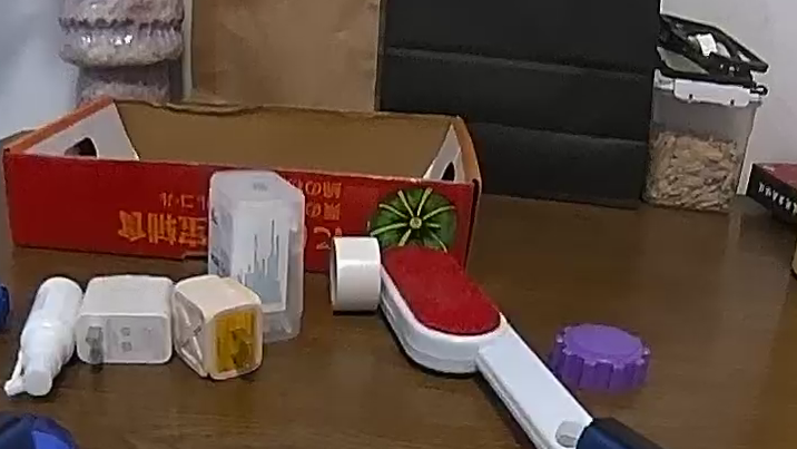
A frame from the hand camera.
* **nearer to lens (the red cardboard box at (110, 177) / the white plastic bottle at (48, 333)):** white plastic bottle
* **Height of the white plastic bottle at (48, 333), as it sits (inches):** 1.1
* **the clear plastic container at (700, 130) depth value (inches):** 28.5
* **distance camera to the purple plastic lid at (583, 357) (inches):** 16.4
